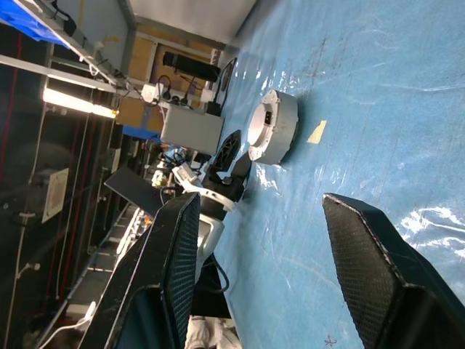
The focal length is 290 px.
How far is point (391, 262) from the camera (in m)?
0.064
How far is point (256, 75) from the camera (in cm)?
60.8
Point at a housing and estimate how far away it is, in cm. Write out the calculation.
Position in the image: (272, 127)
Edge pixels: (262, 163), (282, 92)
Size in the image = sqrt((282 - 262)^2 + (163 - 92)^2) = 74 px
Physical size: about 8.6 cm
Distance from the camera = focal length * physical size / size in the image = 290 * 8.6 / 74 = 33.7 cm
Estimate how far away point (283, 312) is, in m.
0.291
